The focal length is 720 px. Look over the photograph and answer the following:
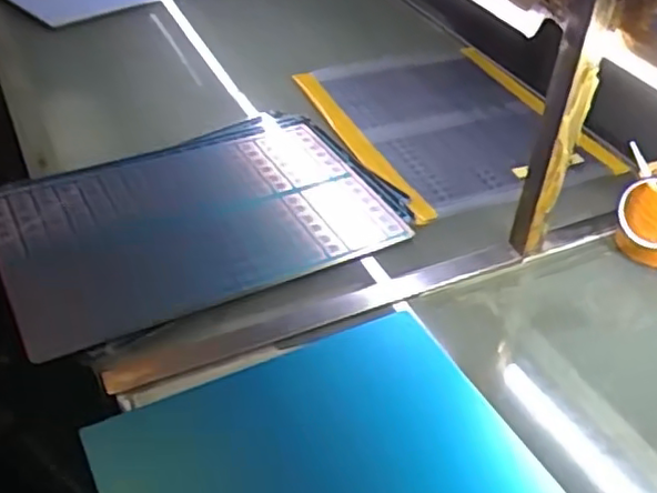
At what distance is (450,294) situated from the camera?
30.98 inches

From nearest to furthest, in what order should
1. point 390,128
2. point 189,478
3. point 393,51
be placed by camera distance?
point 189,478 < point 390,128 < point 393,51

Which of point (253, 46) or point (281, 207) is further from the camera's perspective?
point (253, 46)

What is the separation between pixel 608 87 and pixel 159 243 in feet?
1.721

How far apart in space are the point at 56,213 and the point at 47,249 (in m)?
0.052

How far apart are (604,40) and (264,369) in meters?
0.464

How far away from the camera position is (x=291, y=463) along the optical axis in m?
0.661

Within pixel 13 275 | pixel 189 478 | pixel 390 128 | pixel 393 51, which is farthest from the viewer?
pixel 393 51

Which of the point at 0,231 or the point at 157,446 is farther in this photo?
the point at 0,231

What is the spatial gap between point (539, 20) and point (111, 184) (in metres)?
0.503

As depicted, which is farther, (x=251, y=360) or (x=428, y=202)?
(x=428, y=202)

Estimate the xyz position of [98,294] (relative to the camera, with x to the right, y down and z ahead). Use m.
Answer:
(-0.233, 0.049, 0.745)

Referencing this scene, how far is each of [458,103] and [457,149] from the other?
0.092 m

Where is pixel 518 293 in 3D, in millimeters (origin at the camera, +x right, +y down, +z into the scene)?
(212, 53, 794)

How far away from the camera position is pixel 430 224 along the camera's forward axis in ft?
2.835

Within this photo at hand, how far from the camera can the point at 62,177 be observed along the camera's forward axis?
83.6cm

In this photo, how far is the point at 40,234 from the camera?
789 millimetres

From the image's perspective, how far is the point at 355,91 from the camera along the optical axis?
1.022m

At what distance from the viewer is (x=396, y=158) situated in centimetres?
96.3

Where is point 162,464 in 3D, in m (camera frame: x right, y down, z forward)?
(-0.145, 0.191, 0.641)

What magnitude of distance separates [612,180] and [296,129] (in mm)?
442

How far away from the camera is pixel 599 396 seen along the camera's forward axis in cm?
69.9

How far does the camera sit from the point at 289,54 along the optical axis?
49.31 inches
